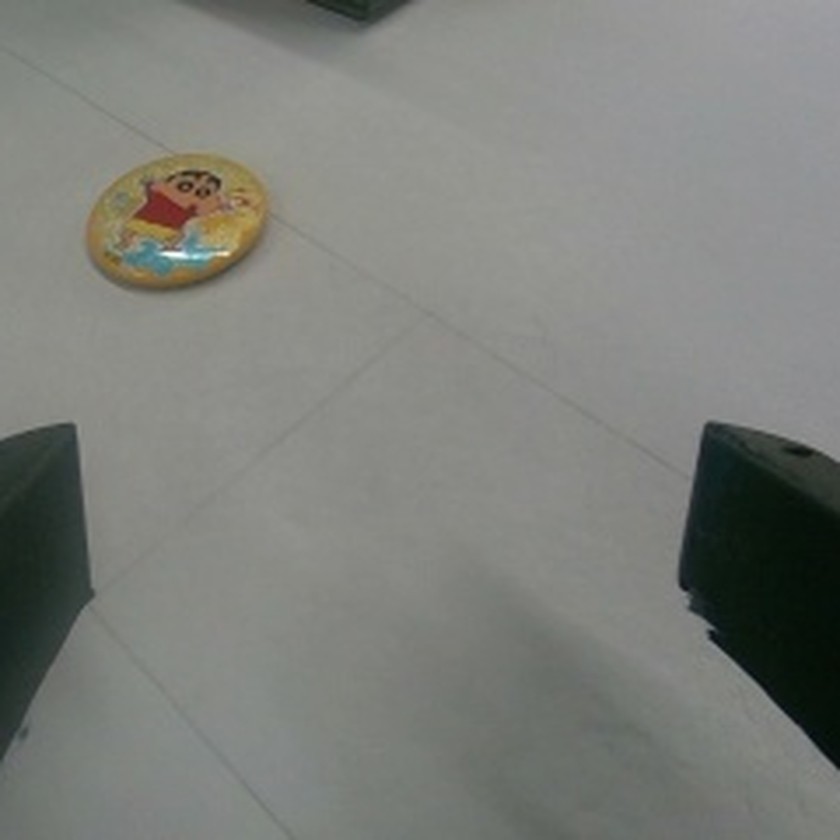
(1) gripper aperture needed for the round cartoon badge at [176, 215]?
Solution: around 4.3 centimetres
